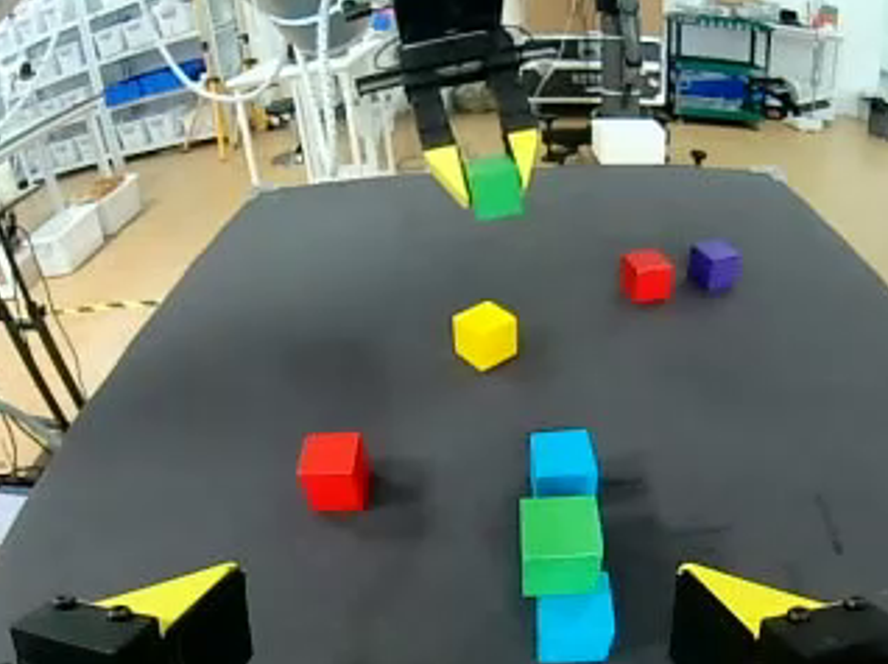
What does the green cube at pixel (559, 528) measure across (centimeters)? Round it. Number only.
3

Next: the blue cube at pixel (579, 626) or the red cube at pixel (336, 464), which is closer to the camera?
blue cube

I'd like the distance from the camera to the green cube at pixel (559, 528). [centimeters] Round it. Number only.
22

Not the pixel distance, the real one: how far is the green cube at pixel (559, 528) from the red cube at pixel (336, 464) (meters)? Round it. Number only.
0.13

